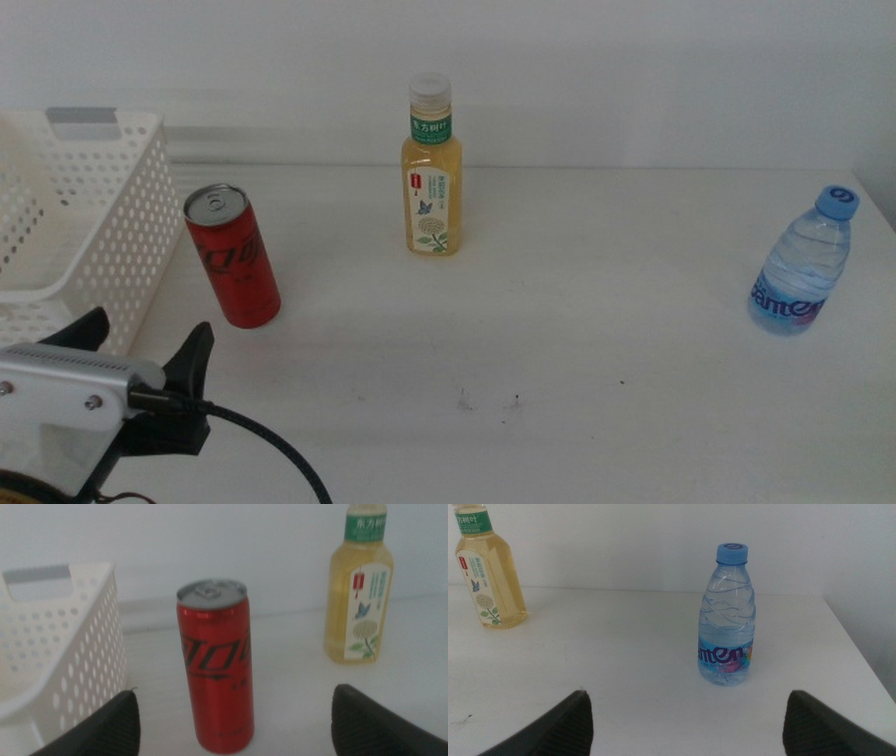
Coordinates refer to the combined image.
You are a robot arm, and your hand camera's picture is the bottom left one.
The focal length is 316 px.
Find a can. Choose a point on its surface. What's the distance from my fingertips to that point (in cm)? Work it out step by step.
Where the fingertips would meet: pixel (237, 707), depth ≈ 11.9 cm
Can: pixel (215, 665), depth ≈ 23.2 cm
Forward = object depth - fingertip depth = 23.2 - 11.9 = 11.3 cm
Right of the fingertips ≈ -1.3 cm
Down from the fingertips ≈ -0.4 cm
Distance = √(forward² + right² + down²) = √(11.3² + (-1.3)² + (-0.4)²) = 11.4 cm
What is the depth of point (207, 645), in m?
0.224
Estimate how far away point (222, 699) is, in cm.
25.0
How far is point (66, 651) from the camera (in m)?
0.187
